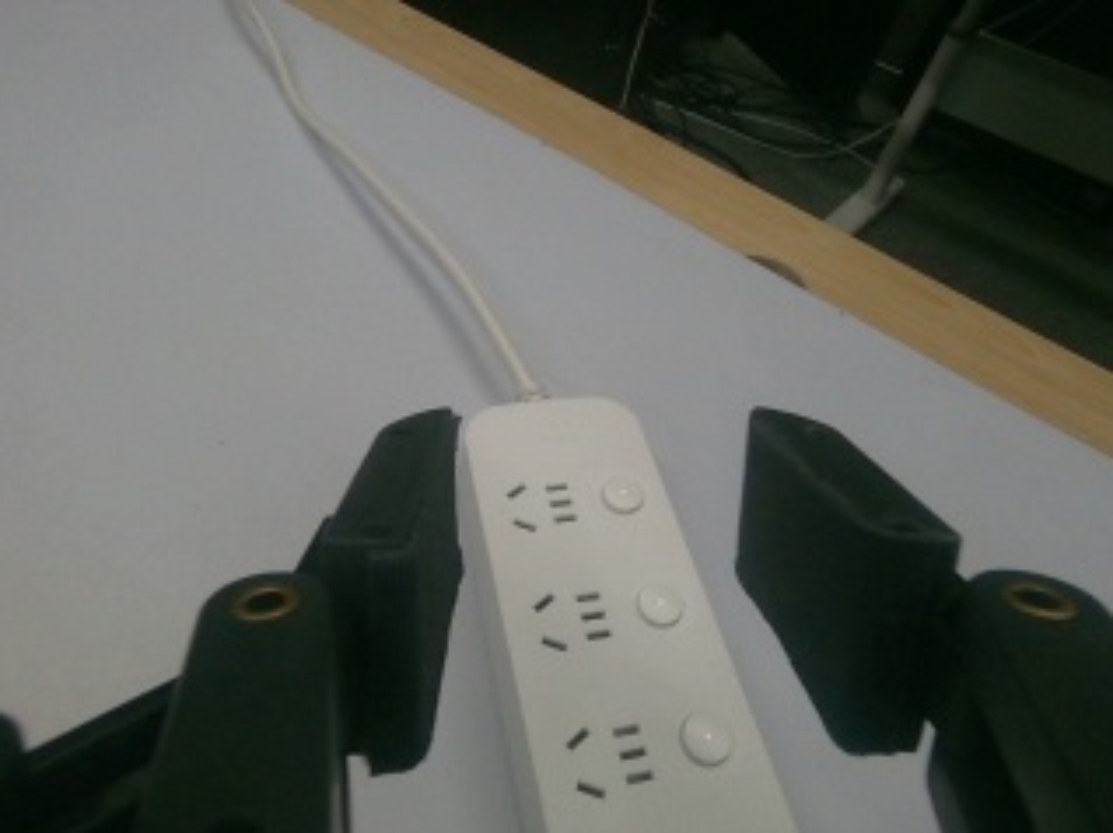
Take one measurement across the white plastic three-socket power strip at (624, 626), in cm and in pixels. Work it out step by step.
Actual span ≈ 6.8 cm
Edges: (495, 655), (707, 609)
Span in the image = √((707 − 495)² + (655 − 609)²) = 217 px
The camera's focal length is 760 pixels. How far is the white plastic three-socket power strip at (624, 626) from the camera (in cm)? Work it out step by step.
Depth = focal length × actual span ÷ span in the image = 760 × 6.8 ÷ 217 = 23.8 cm
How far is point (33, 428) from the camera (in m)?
0.288
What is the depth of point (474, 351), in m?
0.338
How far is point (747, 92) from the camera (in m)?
1.727
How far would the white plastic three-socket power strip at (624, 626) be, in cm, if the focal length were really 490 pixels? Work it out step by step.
Depth = focal length × actual span ÷ span in the image = 490 × 6.8 ÷ 217 = 15.4 cm
